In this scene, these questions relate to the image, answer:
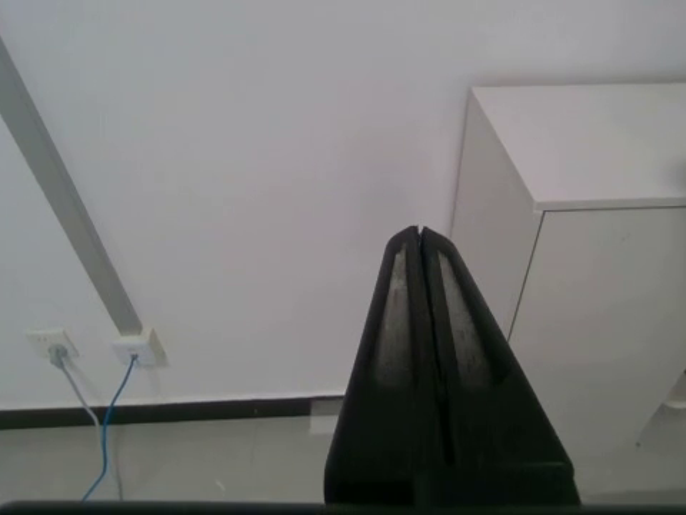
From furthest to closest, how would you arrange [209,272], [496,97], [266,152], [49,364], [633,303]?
[49,364] > [209,272] > [266,152] > [496,97] > [633,303]

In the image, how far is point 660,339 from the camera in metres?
0.575

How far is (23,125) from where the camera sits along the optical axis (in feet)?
2.324

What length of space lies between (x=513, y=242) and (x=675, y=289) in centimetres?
20.2

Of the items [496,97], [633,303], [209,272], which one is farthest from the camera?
[209,272]

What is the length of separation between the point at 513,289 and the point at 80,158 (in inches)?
26.39

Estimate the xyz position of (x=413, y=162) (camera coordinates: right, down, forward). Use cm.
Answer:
(11.6, -15.4, 76.2)

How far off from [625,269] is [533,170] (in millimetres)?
149

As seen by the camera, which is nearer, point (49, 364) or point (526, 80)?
point (526, 80)

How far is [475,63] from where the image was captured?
66.6cm

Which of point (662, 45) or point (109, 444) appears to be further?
point (109, 444)

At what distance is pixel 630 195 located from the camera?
0.434 metres

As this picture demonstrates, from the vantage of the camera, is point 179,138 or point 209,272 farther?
point 209,272

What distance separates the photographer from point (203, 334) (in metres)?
1.033

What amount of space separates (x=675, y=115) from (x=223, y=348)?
0.934 metres

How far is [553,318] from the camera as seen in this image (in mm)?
532

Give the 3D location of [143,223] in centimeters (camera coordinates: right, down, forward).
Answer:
(-34.1, -5.8, 84.0)

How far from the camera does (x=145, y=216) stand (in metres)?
0.831

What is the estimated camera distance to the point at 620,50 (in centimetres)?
65.3

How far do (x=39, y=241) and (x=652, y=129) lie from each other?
3.202 ft

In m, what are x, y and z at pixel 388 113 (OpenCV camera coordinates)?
(0.069, -0.218, 0.714)

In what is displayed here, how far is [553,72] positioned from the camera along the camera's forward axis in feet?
2.201

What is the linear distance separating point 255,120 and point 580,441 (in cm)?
74.1
